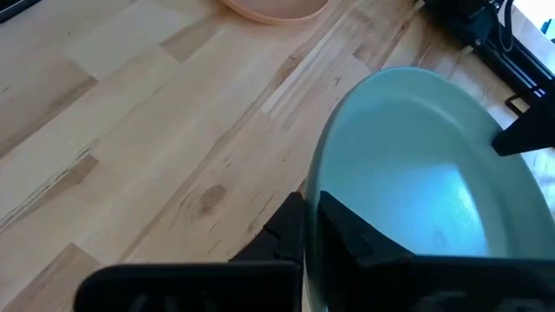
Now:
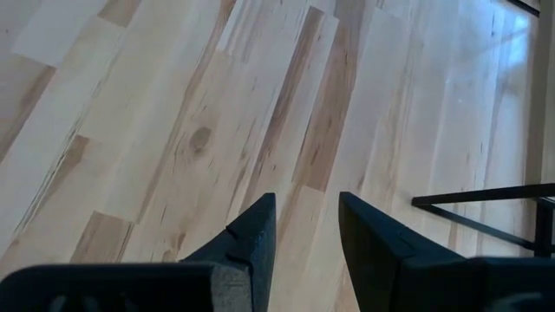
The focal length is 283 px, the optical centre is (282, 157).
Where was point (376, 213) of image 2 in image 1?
on the gripper
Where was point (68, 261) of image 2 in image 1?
[17, 294]
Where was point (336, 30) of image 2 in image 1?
hidden
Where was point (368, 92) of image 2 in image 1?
hidden
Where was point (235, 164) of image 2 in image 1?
[239, 235]
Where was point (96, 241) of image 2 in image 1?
[59, 278]
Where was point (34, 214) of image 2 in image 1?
[5, 227]
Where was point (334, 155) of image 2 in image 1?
hidden
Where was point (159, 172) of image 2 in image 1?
[156, 220]
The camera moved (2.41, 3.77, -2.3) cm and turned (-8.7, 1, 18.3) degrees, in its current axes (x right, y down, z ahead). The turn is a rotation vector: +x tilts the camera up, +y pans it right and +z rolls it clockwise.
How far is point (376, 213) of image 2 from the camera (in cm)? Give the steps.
Same point in image 1: it moves with the camera, so can't triangulate
Depth ≈ 8.6 cm
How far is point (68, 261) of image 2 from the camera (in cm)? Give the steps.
Same point in image 1: (17, 294)
Lens distortion: small
With the camera's turn undone = (17, 294) rotated by (8.7, -1, -18.3) degrees = (76, 317)
Shift in y = 317 − 261 = 56 px
Pixels from centre = 317 − 157 = 160 px
Depth = (focal length × move down − pixels from centre × move ahead) ÷ shift = (283 × 3.77 − 160 × (-2.3)) ÷ 56 = (1066.91 − (-368)) ÷ 56 = 1434.91 ÷ 56 = 25.6 cm
